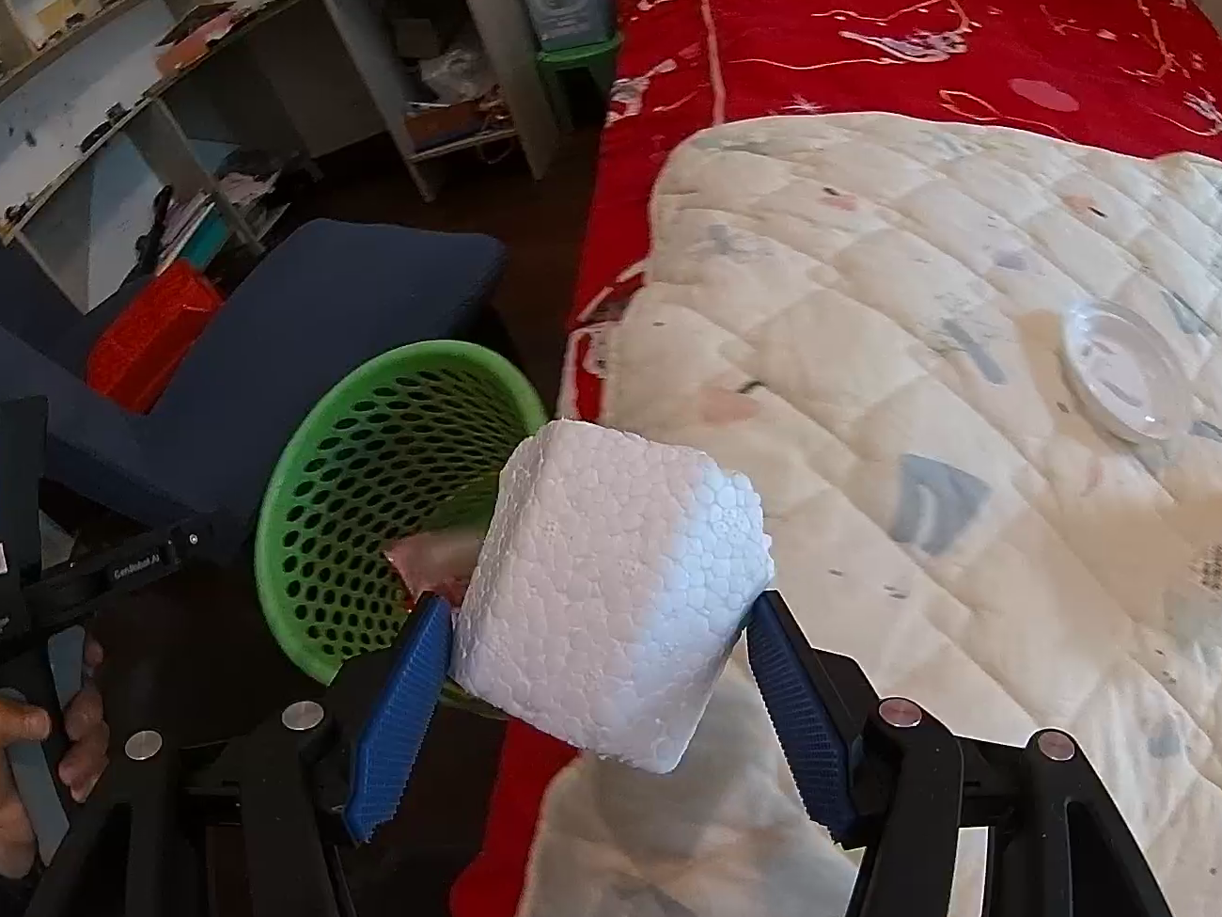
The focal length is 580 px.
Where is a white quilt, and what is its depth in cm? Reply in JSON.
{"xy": [844, 318], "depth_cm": 26.5}
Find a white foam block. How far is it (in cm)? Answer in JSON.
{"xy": [620, 573], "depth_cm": 10.6}
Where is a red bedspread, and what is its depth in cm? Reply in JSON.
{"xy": [823, 38], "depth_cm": 52.3}
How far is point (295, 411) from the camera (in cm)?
50.0
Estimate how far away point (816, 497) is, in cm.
21.6
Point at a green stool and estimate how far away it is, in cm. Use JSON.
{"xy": [599, 59], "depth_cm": 132.3}
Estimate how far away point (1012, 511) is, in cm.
19.6
